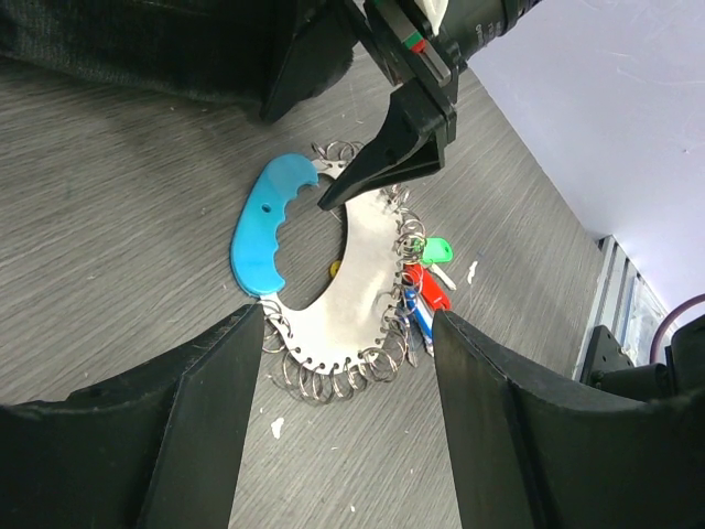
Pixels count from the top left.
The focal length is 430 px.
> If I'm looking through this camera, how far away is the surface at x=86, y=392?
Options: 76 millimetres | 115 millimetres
76 millimetres
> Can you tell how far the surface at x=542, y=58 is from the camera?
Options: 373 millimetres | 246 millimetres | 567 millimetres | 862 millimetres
567 millimetres
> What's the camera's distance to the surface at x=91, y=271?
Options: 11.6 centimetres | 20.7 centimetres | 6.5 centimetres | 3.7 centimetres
20.7 centimetres
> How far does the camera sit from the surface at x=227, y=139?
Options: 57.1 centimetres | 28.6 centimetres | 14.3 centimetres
28.6 centimetres
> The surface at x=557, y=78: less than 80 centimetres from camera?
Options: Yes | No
Yes
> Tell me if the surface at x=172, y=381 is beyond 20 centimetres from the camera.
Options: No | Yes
No
